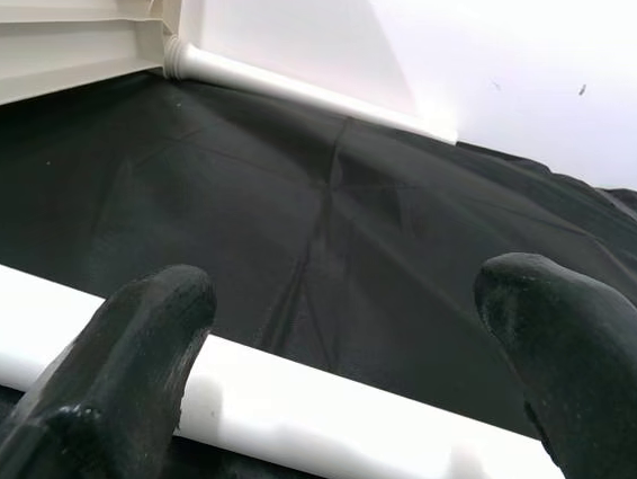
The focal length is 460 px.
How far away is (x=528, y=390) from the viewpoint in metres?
0.09

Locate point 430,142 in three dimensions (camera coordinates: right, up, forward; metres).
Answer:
(0.137, 0.119, 0.560)

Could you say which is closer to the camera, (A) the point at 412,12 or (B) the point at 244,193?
(B) the point at 244,193

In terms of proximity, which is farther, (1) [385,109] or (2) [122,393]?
(1) [385,109]

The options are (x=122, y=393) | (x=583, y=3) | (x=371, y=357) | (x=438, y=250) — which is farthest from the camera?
(x=583, y=3)

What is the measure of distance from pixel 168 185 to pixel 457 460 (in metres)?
0.21

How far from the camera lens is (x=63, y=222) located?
0.21 metres

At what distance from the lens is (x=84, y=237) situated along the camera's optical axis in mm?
202

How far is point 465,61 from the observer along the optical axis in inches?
22.98

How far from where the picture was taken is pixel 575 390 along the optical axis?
7.1 centimetres

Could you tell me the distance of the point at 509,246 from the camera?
0.31 meters

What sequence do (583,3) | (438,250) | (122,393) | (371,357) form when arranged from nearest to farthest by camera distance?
(122,393) → (371,357) → (438,250) → (583,3)

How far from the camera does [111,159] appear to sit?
285 millimetres

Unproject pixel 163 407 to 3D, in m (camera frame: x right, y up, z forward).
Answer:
(-0.025, -0.027, 0.073)

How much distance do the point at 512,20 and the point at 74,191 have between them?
0.55 metres

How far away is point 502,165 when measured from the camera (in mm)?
525

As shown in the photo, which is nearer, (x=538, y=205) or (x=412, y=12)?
(x=538, y=205)

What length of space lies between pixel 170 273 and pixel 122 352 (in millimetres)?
27

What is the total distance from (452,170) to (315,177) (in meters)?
0.17

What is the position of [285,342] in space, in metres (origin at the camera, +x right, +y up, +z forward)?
(-0.014, -0.042, 0.185)

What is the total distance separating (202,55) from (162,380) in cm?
59.6

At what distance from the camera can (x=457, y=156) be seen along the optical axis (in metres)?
0.52

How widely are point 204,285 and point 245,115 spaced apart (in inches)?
15.68
